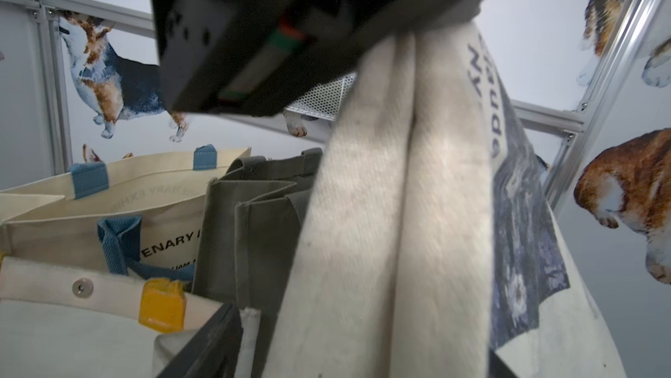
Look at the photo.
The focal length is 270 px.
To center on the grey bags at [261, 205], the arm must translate left.
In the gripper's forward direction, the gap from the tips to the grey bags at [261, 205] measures 0.164 metres.
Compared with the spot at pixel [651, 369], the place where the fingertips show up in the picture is higher.
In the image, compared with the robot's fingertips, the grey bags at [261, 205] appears higher.
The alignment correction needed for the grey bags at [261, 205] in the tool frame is 0.078 metres left and 0.076 metres down.
